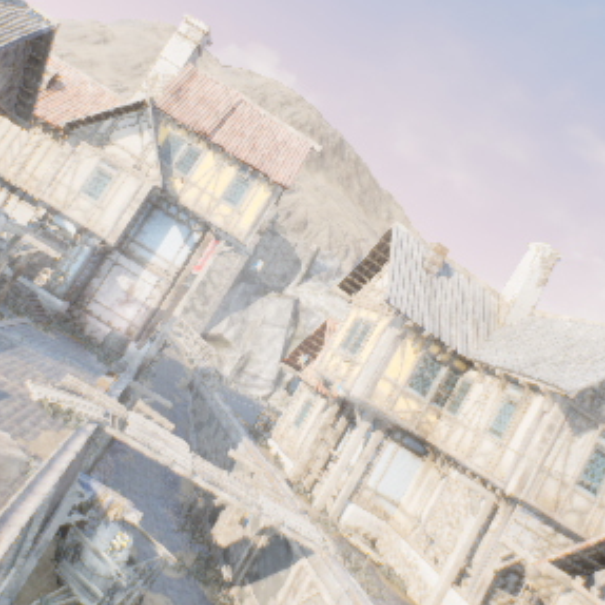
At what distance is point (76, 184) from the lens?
27399mm

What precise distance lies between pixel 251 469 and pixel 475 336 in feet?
31.1

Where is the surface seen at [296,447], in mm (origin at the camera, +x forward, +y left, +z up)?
(28616, 293, -5732)

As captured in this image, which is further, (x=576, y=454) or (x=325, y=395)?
(x=325, y=395)

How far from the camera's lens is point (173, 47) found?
98.2 feet

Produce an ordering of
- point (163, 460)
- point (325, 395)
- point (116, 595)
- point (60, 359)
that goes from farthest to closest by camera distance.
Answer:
1. point (325, 395)
2. point (60, 359)
3. point (163, 460)
4. point (116, 595)

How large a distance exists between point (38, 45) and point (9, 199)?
1012cm

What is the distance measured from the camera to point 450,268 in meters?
25.1

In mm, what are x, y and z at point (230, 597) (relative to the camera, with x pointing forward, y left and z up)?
(21703, 2203, -8736)

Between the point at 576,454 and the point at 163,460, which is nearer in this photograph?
the point at 163,460

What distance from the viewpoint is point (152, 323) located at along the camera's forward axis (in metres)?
28.8

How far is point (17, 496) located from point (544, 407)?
1391 centimetres

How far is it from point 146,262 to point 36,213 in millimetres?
4922

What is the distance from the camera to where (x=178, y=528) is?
25320 millimetres

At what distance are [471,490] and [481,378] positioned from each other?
4.02 meters

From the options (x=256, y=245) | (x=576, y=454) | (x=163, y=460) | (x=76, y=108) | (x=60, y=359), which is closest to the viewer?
(x=163, y=460)

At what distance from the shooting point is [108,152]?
91.0 feet

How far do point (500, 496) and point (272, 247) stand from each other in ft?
168

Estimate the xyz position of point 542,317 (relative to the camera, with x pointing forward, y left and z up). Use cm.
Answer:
(2461, -855, -36)

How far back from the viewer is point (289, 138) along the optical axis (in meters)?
30.8

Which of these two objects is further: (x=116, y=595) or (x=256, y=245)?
(x=256, y=245)

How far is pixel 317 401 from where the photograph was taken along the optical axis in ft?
95.5

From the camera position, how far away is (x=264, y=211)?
1144 inches
